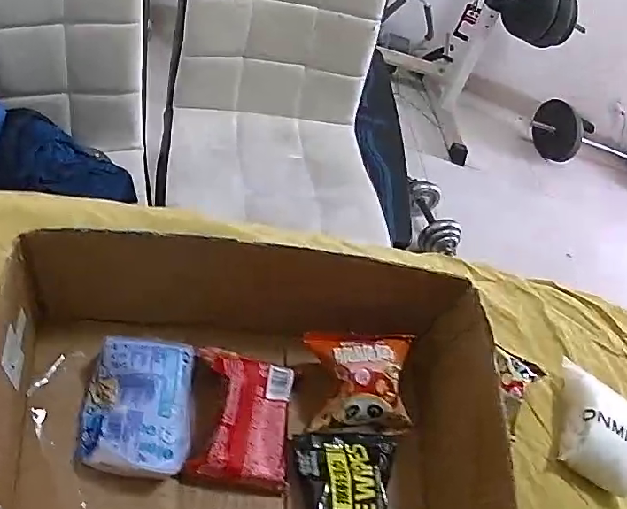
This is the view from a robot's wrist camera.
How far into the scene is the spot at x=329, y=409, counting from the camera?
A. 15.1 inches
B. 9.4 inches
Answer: A.
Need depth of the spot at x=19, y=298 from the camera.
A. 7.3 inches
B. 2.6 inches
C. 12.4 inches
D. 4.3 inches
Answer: C.
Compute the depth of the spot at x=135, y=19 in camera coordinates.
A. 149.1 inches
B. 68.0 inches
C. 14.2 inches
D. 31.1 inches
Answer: D.
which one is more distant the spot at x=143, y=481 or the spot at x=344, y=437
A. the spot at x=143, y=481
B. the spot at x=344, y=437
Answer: B.
